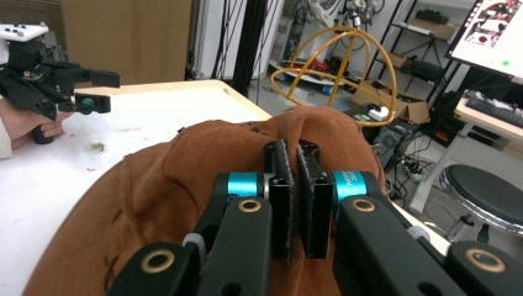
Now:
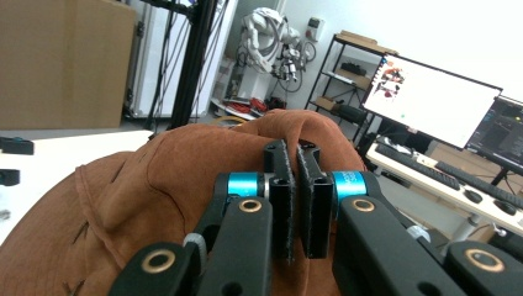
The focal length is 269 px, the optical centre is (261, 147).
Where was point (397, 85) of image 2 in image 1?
[502, 24]
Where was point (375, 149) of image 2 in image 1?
[466, 104]
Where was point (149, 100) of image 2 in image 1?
[211, 63]
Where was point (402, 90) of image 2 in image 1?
[509, 29]
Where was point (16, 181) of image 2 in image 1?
[108, 109]
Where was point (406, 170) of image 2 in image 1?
[507, 127]
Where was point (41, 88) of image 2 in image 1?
[115, 53]
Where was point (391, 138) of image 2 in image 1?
[484, 93]
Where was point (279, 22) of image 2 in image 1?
out of view
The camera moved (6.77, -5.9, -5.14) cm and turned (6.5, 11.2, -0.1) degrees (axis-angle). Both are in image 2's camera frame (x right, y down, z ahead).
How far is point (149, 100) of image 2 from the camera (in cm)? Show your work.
Match in image 1: (211, 63)
Lens distortion: small
With the camera's turn undone = (211, 63) rotated by (-6.5, -11.2, 0.1) degrees = (156, 92)
Disparity in y = 92 − 100 = -8 px, too small to triangulate
Estimated depth ≈ 205.4 cm
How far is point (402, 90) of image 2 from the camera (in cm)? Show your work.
Match in image 1: (509, 29)
Lens distortion: small
With the camera's turn undone = (509, 29) rotated by (-6.5, -11.2, 0.1) degrees = (419, 77)
Disparity in x = 419 − 402 = 17 px
Pixels from centre = 419 − 261 = 158 px
Depth = (focal length × move right − pixels from centre × move ahead) ÷ disparity = (269 × 6.77 − 158 × (-5.14)) ÷ 17 = (1821.13 − (-812.12)) ÷ 17 = 2633.25 ÷ 17 = 154.9 cm
